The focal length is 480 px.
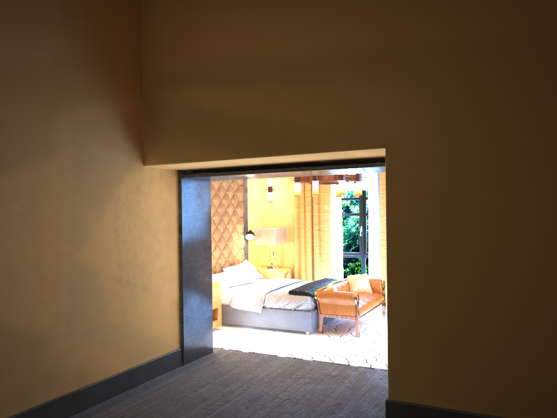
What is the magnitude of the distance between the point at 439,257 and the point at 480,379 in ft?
3.07

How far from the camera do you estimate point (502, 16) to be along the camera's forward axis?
3.45 metres

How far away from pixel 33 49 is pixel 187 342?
3.34 meters

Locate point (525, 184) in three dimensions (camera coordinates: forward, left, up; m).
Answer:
(3.40, -1.74, 0.24)

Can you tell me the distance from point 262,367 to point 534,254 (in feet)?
10.2

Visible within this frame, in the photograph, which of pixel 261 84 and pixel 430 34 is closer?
pixel 430 34

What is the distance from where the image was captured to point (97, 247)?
14.4 feet

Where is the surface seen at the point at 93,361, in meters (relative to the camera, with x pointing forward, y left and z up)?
(4.33, 1.66, -1.28)

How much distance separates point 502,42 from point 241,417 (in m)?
3.53

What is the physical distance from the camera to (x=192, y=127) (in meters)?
4.67

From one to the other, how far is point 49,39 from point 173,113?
125cm

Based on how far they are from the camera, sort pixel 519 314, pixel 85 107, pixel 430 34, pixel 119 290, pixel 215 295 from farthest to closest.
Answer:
pixel 215 295 > pixel 119 290 > pixel 85 107 > pixel 430 34 > pixel 519 314

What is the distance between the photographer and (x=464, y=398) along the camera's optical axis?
3599 millimetres

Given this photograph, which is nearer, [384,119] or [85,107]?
[384,119]

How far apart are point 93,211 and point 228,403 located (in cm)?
211

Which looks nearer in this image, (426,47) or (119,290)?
(426,47)

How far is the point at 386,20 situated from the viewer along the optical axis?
12.5 ft

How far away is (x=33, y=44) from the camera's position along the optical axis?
3823 millimetres

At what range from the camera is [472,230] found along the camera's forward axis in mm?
3557

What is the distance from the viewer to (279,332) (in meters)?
6.89

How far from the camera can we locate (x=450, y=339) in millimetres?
3637

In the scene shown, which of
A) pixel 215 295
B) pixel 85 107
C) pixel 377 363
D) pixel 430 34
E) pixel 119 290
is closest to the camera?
pixel 430 34

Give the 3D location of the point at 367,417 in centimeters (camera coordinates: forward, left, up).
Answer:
(399, -74, -164)
